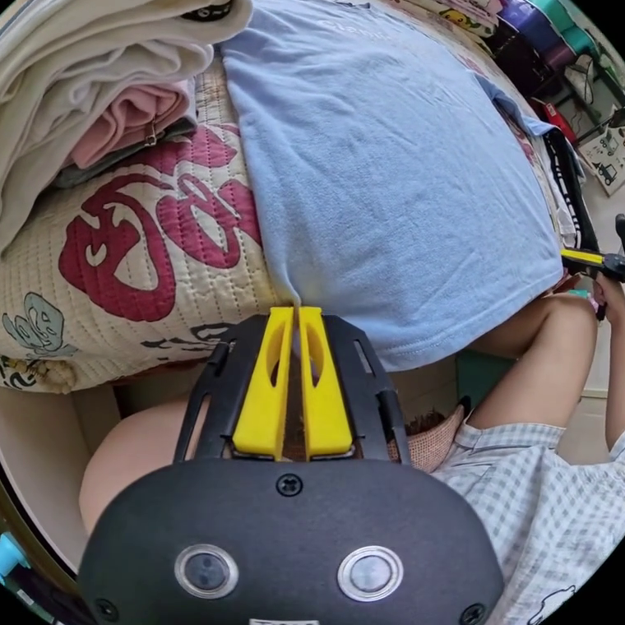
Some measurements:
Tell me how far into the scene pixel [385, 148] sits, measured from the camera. About 185 mm
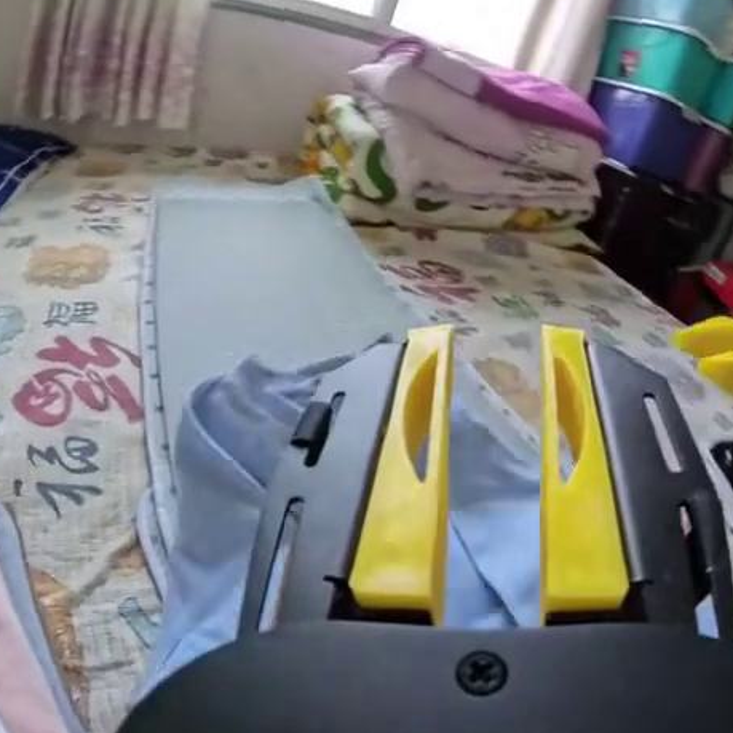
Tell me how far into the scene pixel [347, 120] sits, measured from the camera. About 1227 mm
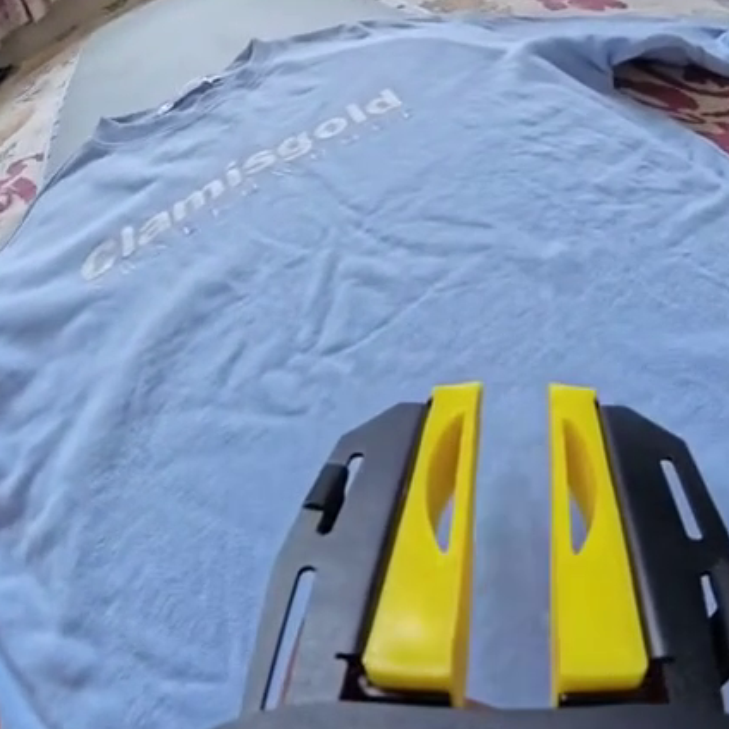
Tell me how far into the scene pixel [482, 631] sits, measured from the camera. About 166 mm
